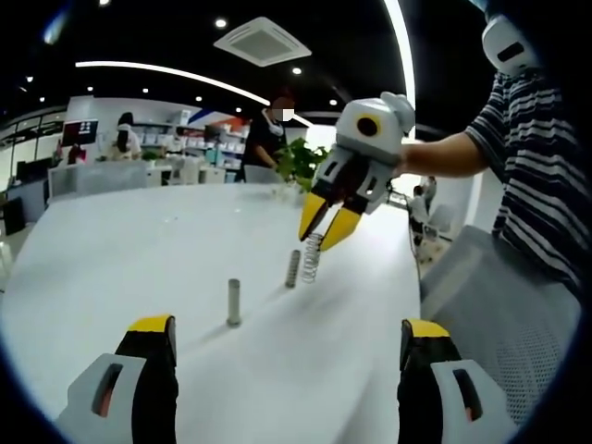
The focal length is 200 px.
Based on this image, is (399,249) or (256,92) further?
(256,92)

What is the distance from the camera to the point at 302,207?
0.885m

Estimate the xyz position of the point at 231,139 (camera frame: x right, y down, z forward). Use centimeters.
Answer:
(-161.4, -240.9, 466.4)

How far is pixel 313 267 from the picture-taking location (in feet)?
0.620

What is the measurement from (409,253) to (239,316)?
52.2 cm

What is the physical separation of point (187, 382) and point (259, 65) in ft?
11.554

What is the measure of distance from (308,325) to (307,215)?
130 mm

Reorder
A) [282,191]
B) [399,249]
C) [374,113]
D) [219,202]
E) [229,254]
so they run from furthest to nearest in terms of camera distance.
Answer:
[282,191], [219,202], [399,249], [229,254], [374,113]

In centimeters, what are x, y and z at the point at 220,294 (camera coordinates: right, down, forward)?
(-9.5, 8.6, 23.7)

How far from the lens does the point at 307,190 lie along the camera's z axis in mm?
897

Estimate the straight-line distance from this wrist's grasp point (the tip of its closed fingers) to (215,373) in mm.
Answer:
99

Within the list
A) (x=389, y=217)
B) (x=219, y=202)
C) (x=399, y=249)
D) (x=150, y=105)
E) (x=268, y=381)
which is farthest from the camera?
(x=150, y=105)

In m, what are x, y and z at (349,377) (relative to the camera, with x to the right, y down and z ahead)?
(0.055, 0.143, 0.142)

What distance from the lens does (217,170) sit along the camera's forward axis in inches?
120.11

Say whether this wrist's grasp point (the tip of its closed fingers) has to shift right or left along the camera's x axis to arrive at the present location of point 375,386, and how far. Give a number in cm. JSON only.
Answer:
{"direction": "right", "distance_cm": 7.6}

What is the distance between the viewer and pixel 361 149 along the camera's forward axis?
8.11 inches

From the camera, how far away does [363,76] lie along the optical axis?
8.394ft

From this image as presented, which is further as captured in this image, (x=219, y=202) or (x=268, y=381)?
(x=219, y=202)

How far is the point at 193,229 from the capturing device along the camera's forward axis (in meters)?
0.427

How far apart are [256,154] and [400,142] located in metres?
1.452

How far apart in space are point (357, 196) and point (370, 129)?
0.075 metres

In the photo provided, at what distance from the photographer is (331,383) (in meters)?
0.136

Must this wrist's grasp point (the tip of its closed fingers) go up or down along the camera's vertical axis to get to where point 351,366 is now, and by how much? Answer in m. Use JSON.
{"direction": "down", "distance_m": 0.081}

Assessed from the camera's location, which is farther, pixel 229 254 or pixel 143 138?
pixel 143 138

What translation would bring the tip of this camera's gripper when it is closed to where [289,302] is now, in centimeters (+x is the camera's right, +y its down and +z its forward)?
(-0.6, 3.9, 13.5)

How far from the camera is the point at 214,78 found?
310.5cm

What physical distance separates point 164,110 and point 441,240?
7.384 meters
